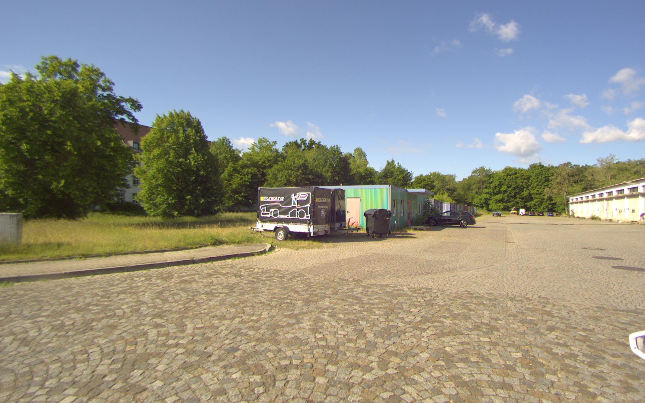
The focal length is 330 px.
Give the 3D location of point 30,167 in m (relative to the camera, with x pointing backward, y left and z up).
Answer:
(-23.33, 20.79, 2.44)

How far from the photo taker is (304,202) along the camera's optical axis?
1430 centimetres

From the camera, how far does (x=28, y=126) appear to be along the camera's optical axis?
19921 mm

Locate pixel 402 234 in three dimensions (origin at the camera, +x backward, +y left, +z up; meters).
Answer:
(-17.31, -4.09, -1.56)

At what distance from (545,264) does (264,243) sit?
879 centimetres

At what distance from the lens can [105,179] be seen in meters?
24.2

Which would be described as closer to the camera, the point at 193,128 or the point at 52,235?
the point at 52,235

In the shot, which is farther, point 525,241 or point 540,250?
point 525,241

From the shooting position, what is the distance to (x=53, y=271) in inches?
302

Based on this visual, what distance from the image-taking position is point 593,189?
65.3m

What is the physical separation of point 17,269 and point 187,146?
3317cm

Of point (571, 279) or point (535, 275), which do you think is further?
point (535, 275)

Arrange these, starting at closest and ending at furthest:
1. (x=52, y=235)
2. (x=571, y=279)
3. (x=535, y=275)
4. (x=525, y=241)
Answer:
(x=571, y=279) → (x=535, y=275) → (x=52, y=235) → (x=525, y=241)

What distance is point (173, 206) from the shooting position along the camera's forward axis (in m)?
36.9

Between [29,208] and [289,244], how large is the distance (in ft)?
61.4

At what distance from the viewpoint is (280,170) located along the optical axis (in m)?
48.1

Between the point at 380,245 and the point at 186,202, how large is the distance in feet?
95.5

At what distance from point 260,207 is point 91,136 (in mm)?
14769

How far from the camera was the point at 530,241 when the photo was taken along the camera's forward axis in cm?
1530

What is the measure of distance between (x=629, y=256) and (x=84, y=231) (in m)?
19.3

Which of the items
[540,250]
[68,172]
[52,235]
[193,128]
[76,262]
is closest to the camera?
[76,262]

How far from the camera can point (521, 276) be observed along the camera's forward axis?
7374mm

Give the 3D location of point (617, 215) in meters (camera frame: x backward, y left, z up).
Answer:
(-44.99, -39.74, -1.54)
